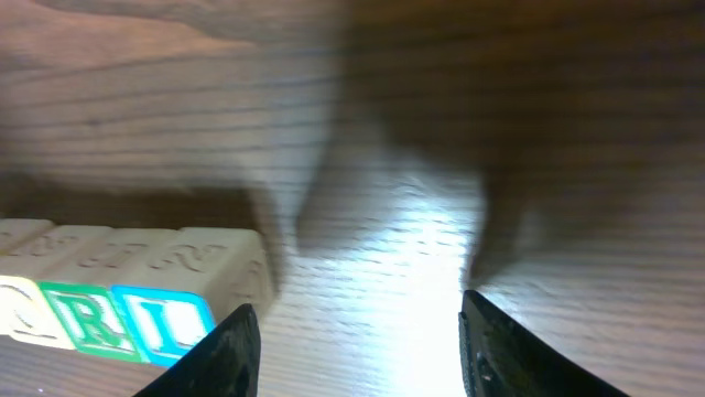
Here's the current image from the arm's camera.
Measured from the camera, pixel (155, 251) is 107 mm away.
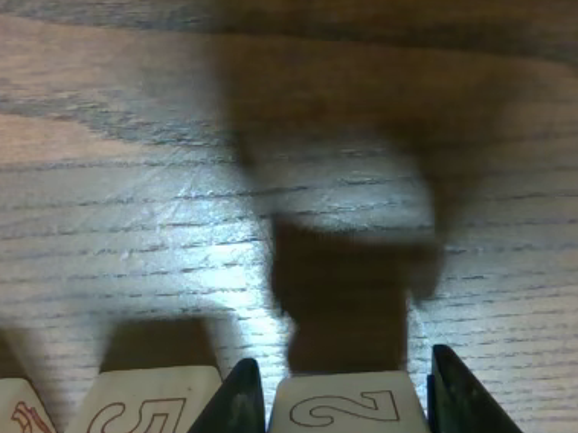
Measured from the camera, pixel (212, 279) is 107 mm away.
